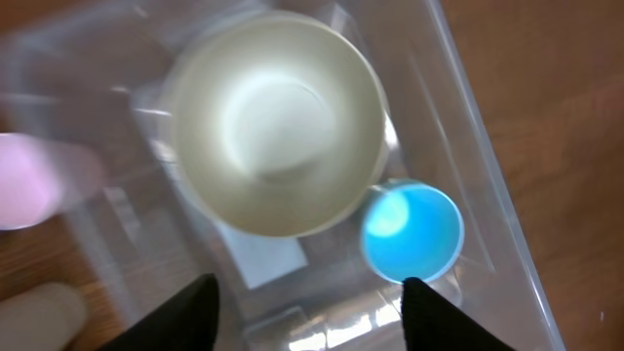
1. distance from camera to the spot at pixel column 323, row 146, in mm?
307 millimetres.
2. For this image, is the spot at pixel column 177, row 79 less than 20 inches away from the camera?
Yes.
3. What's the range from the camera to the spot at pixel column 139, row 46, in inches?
12.7 inches.
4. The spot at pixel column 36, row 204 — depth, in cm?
25.6 centimetres.
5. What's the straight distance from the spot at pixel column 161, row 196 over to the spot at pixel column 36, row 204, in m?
0.105 metres.
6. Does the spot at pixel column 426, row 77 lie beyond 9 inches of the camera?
Yes.
